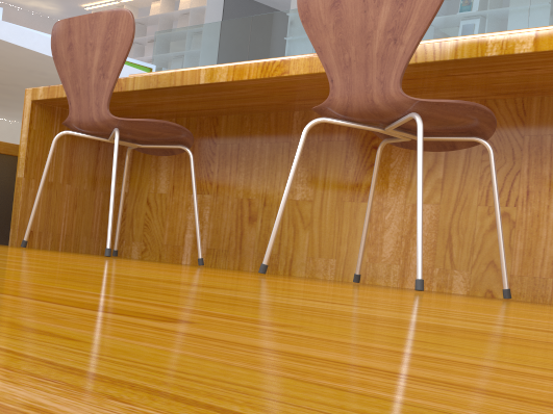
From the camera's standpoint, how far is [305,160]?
3093 mm

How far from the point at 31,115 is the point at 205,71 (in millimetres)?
929

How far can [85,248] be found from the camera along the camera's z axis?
11.9ft

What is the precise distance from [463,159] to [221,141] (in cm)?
98

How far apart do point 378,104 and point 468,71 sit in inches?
17.5

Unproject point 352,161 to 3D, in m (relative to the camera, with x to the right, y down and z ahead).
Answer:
(0.24, -0.14, 2.97)

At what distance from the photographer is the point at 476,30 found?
958cm

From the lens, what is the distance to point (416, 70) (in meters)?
2.39

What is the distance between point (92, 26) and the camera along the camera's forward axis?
2625mm

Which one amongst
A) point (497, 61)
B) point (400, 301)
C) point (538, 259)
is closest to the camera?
point (400, 301)

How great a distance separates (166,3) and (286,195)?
514 inches

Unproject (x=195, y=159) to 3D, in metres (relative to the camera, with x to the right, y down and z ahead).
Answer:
(-0.30, -0.18, 3.44)

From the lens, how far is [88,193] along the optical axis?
3.61m

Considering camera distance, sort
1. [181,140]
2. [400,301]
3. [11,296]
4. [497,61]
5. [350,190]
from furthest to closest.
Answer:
[350,190] → [181,140] → [497,61] → [400,301] → [11,296]

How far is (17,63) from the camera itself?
11.6 meters

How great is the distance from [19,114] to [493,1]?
28.2ft

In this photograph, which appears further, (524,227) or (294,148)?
(294,148)

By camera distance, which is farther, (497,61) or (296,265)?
(296,265)

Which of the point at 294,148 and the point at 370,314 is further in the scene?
the point at 294,148

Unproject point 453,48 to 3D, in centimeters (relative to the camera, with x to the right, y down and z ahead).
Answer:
(41, -37, 225)

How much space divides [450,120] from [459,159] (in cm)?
72

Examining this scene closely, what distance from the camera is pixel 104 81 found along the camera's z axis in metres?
2.60

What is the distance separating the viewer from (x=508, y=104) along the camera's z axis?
2.65 metres
